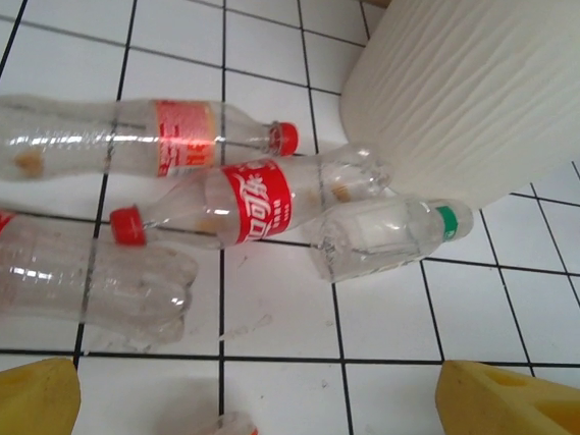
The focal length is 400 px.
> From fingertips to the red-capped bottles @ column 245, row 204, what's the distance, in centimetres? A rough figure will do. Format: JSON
{"estimate_cm": 20}
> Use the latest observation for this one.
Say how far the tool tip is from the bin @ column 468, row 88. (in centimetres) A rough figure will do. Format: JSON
{"estimate_cm": 30}
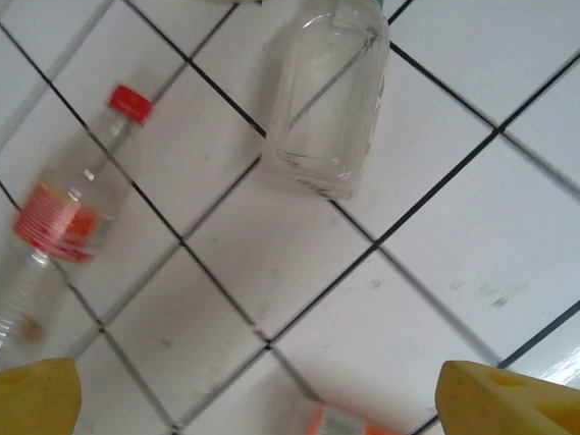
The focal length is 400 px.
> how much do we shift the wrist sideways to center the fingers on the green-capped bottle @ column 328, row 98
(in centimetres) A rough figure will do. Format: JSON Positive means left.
{"left_cm": -4}
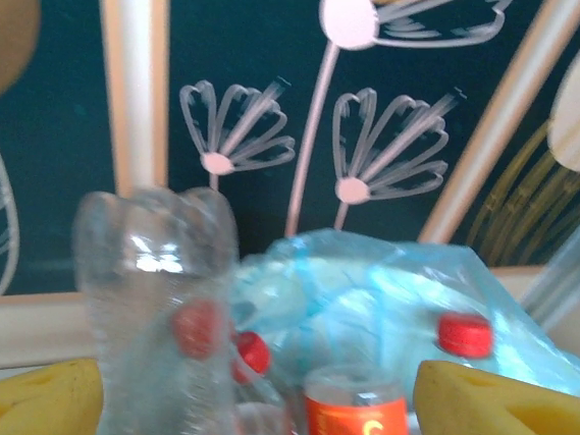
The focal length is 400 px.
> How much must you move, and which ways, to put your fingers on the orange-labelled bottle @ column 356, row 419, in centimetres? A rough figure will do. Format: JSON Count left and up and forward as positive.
{"left_cm": -5, "up_cm": -11, "forward_cm": 8}
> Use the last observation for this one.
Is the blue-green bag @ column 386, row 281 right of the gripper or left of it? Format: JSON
{"estimate": "right"}
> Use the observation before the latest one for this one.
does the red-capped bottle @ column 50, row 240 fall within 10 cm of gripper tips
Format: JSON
{"estimate": false}
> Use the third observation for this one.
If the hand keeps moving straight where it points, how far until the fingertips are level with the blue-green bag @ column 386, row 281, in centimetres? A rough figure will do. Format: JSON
{"estimate_cm": 15}
